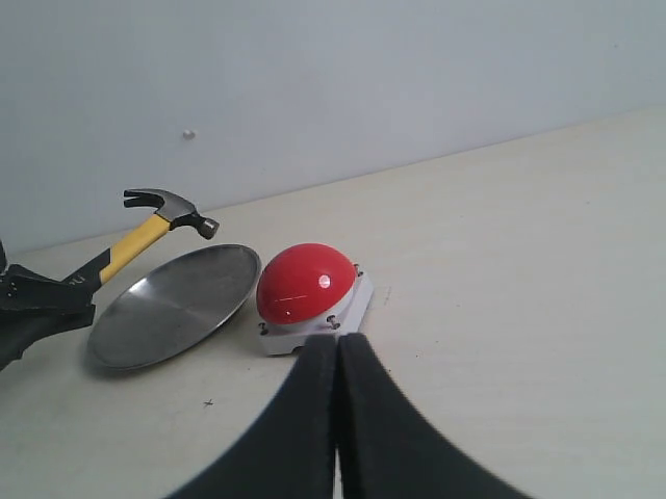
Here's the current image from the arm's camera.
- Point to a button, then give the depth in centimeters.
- x=304, y=282, 42.5 cm
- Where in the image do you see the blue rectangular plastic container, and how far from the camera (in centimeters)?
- I can't answer that: there isn't a blue rectangular plastic container in the photo.
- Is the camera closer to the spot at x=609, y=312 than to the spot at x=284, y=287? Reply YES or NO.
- YES
